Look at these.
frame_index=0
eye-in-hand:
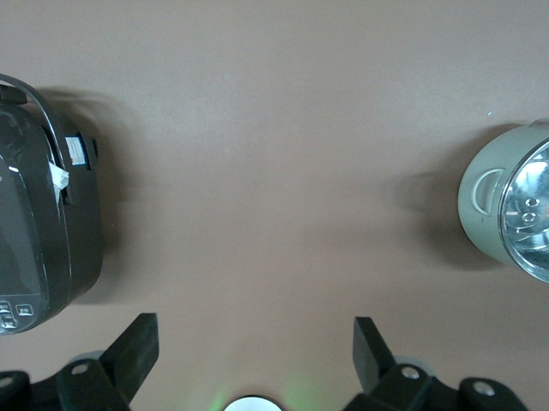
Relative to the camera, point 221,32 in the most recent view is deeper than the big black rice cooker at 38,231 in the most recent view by 9.8cm.
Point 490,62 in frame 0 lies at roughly 56.8cm from the camera.
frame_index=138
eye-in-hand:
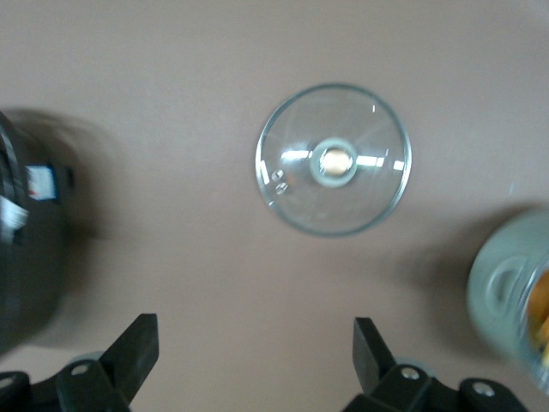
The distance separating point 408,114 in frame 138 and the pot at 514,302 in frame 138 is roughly 29.7cm.
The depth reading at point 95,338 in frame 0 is 68.9cm.
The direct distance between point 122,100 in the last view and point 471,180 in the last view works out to 57.2cm.
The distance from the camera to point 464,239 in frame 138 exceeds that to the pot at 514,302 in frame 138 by 12.2cm.
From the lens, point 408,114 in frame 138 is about 51.3cm away.
